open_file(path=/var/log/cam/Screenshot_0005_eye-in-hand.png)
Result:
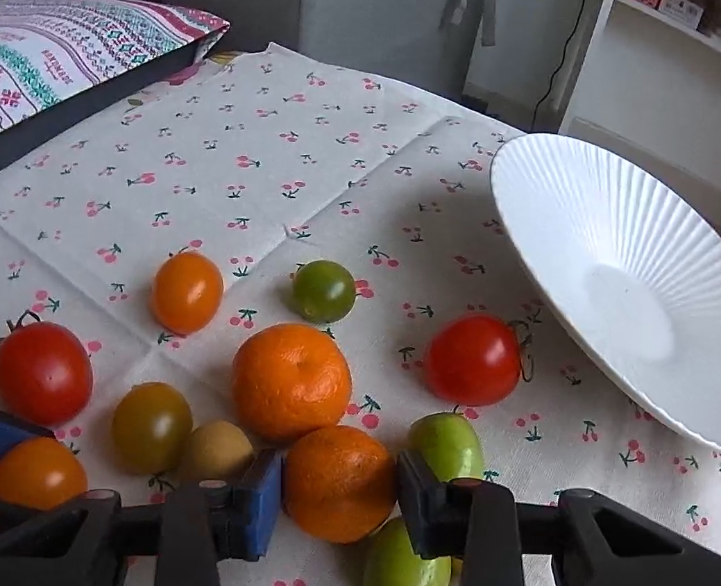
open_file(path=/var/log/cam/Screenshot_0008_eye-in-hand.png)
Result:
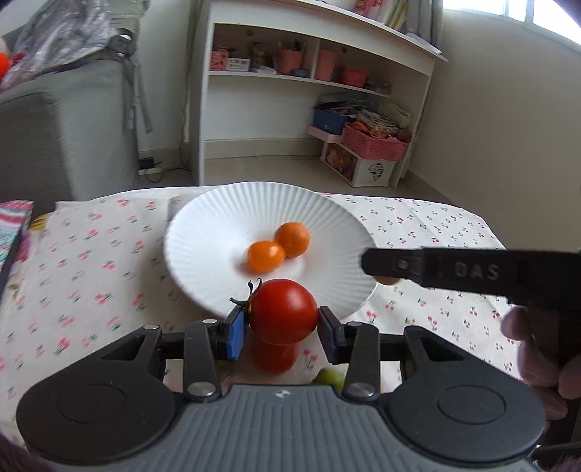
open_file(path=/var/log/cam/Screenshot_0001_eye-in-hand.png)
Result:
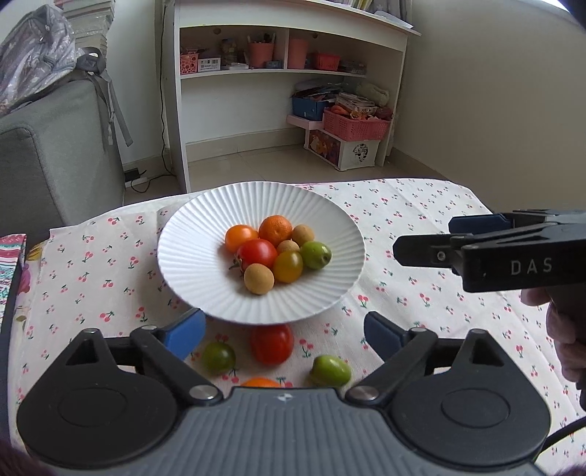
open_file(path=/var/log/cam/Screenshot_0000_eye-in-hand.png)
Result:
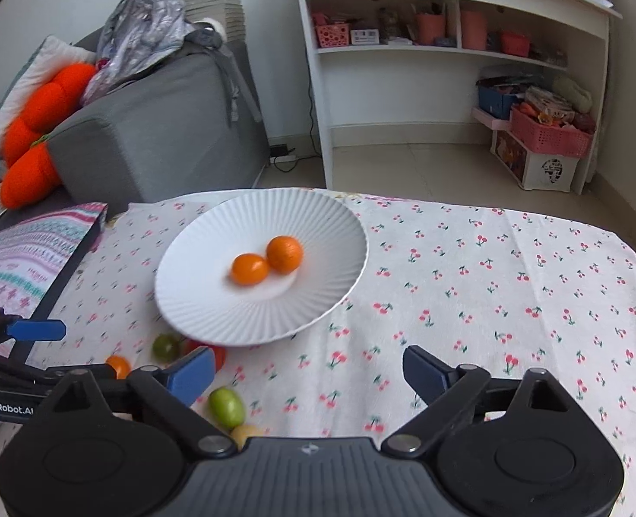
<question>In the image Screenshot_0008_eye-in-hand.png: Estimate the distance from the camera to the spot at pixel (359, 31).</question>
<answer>around 26.9 inches</answer>
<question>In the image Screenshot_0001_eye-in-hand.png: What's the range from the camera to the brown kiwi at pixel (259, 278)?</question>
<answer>around 9.4 inches</answer>
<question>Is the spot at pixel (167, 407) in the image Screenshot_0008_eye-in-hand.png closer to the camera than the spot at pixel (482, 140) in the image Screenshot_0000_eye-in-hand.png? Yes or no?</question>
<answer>yes</answer>
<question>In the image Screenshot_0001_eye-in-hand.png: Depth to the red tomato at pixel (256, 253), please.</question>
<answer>around 10.2 inches</answer>
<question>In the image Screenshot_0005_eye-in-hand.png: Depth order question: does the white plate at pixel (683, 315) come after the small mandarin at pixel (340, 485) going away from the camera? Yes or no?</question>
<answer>yes</answer>
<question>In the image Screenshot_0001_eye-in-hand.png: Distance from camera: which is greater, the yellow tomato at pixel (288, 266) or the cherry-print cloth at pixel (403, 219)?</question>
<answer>the cherry-print cloth</answer>
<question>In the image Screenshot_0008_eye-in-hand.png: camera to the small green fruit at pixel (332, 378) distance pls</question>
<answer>around 7.0 inches</answer>
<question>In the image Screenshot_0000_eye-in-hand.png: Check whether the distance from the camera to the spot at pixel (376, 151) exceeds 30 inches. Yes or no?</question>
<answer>yes</answer>
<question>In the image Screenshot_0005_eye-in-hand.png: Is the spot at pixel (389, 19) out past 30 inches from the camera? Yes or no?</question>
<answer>no</answer>
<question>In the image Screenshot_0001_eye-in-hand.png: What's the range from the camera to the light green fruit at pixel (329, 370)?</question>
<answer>around 7.6 inches</answer>
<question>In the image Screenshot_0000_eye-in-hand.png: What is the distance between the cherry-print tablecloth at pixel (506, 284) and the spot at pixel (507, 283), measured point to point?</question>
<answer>around 0.1 inches</answer>
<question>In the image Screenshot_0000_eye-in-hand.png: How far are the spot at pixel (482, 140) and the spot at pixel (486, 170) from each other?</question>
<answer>around 9.5 inches</answer>
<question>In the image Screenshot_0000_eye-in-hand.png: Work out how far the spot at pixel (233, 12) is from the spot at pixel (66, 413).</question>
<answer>around 44.0 inches</answer>
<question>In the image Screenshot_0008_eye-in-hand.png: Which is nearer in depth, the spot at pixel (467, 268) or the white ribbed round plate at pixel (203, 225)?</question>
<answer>the spot at pixel (467, 268)</answer>
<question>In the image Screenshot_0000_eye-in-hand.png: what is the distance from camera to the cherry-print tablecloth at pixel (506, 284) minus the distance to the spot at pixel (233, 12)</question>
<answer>around -19.4 inches</answer>
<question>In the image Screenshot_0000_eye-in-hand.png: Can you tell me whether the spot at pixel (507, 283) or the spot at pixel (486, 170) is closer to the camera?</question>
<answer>the spot at pixel (507, 283)</answer>
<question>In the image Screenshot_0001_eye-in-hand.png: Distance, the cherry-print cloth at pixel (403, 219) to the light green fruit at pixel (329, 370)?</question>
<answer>around 11.1 inches</answer>
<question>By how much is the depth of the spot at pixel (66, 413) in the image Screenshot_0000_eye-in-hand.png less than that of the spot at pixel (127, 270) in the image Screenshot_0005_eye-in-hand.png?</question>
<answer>7.1 inches</answer>
